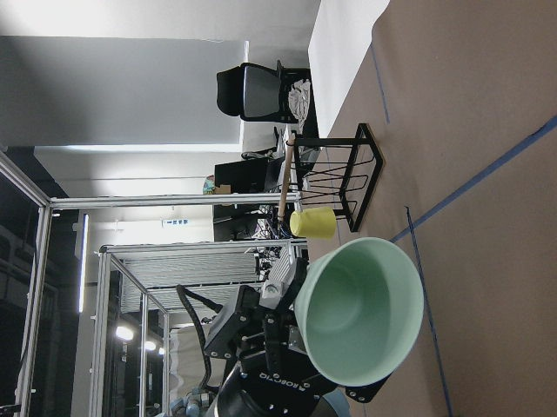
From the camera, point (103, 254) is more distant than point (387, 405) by 1.239 meters.
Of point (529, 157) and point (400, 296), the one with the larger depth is point (529, 157).
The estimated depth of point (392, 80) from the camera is 0.735 meters.
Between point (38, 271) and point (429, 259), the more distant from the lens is point (38, 271).
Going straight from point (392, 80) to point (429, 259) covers 0.332 meters.
